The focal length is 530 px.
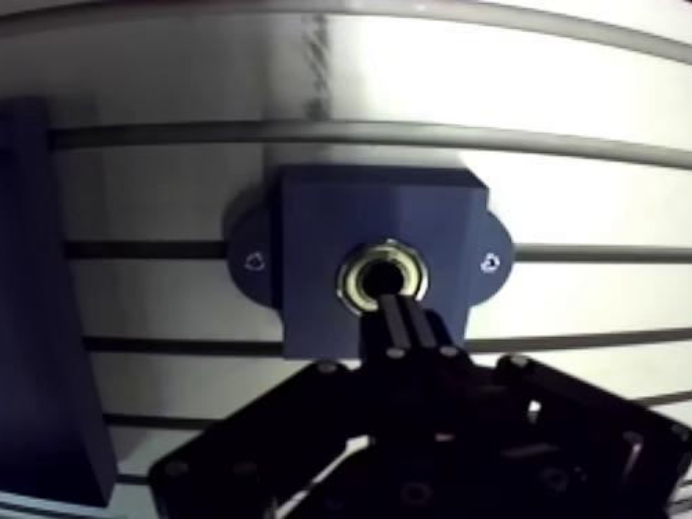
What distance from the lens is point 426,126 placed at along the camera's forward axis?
20.3 centimetres

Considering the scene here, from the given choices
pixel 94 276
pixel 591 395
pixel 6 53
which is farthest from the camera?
pixel 94 276

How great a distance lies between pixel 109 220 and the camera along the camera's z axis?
0.204m

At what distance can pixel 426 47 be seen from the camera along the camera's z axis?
7.27 inches

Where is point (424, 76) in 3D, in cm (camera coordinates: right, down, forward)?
(3.0, -6.9, 19.0)

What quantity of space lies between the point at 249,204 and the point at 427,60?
0.089 meters

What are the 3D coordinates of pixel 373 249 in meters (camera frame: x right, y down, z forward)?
(0.010, -0.004, 0.188)

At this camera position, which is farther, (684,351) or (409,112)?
(684,351)

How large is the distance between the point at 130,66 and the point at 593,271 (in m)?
0.221

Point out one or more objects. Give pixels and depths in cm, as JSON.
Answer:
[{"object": "slotted table", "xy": [633, 207], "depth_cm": 22.2}, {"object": "metal bearing", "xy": [351, 283], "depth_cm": 19.2}, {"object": "dark blue housing", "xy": [315, 221], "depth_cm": 18.4}]

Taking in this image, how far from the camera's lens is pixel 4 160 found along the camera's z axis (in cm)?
18.1

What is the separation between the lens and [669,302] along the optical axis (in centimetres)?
24.9

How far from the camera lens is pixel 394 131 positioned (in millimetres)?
204

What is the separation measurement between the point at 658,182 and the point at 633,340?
0.303 ft

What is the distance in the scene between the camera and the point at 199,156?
0.196m

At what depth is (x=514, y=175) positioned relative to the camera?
211 mm

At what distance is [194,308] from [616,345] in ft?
0.717

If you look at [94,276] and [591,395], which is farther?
[94,276]
